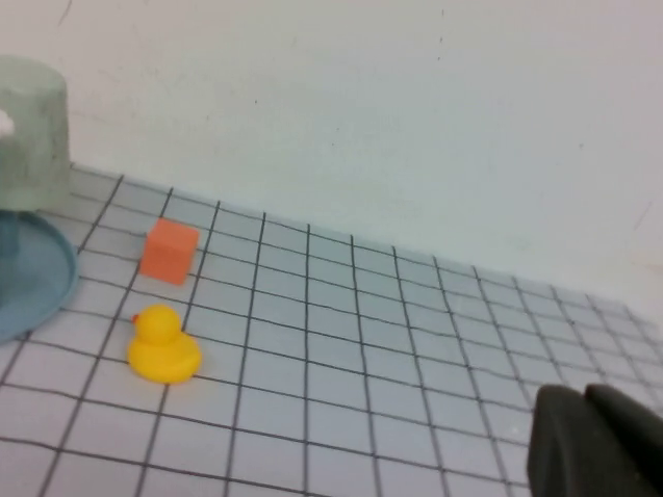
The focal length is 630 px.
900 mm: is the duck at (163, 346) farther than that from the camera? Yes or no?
No
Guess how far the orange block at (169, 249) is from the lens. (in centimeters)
52.3 cm
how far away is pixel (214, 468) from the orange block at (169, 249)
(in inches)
7.9 in
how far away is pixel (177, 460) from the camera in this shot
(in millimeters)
386 mm
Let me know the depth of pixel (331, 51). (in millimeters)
604 mm
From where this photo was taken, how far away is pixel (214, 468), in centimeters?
39.0 cm
